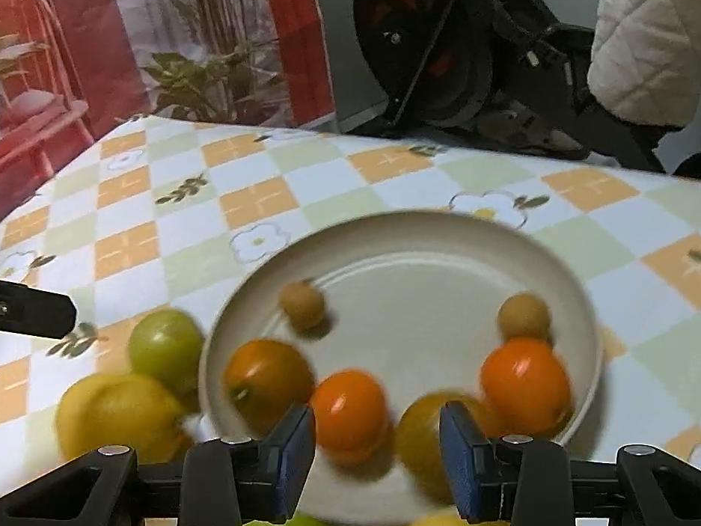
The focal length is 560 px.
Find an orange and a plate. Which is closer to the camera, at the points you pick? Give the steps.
Orange: at (350, 401), depth ≈ 23.4 cm
Plate: at (412, 286), depth ≈ 32.3 cm
Depths: 23.4 < 32.3
Closer to the camera: orange
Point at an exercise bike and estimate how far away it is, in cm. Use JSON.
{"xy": [450, 26], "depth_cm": 112.4}
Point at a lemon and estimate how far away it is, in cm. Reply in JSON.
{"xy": [105, 408], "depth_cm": 22.9}
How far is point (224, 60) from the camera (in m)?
0.995
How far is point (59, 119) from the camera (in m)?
0.847
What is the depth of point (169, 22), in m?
0.889
